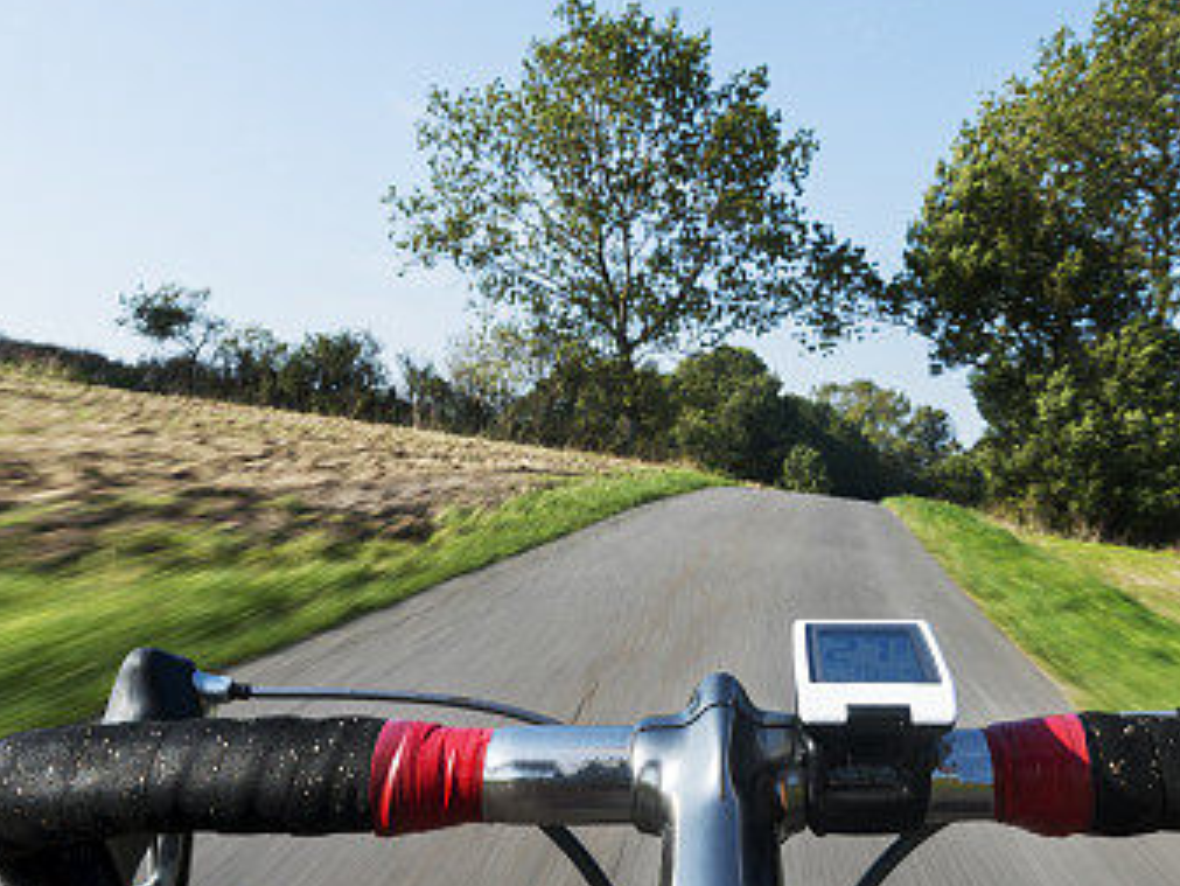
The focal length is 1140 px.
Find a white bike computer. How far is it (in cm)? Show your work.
Position in the image: (870, 674)
Endpoints: (793, 663), (954, 684)
Size in pixels = sqrt((954 - 793)^2 + (684 - 663)^2) = 162 px
Physical size ≈ 4.0 cm
Distance = focal length * physical size / size in pixels = 1140 * 4.0 / 162 = 28.1 cm
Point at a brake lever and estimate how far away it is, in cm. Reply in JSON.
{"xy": [159, 852], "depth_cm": 35.8}
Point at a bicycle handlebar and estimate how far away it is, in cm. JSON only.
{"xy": [971, 782], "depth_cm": 28.3}
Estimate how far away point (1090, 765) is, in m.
0.288
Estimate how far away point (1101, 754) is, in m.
0.290
